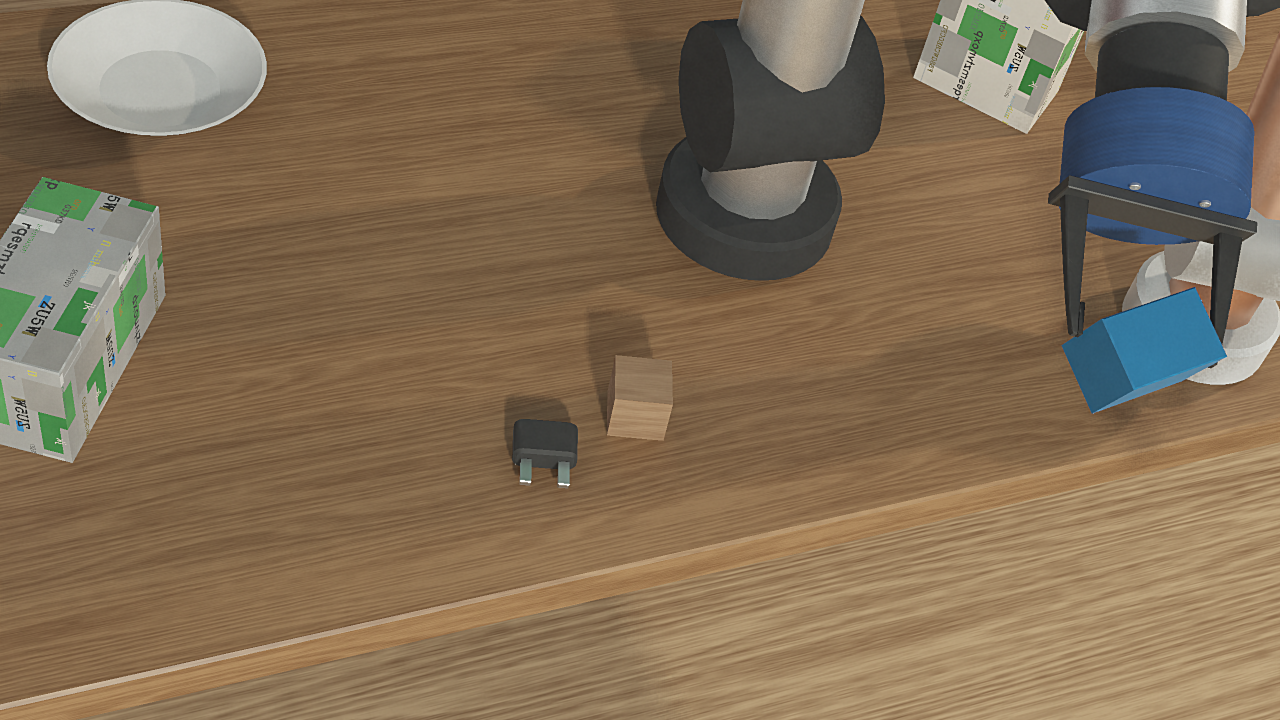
Q1. Is the surface at (x=668, y=125) in front of the block seen at (x=1143, y=349), as seen from the camera? Yes or no?
A1. no

Q2. So is the plate seen at (x=157, y=67) further from the camera than 80 centimetres, would you say? Yes or no?
A2. yes

Q3. Where along the depth axis is the box seen at (x=72, y=310), counting from the camera? Report lengths in centimetres. Digits only.
A3. 92.7

Q4. what's the real distance the box seen at (x=72, y=310) to the block seen at (x=1143, y=349)
Report lengths in centimetres. Digits only.
A4. 55.7

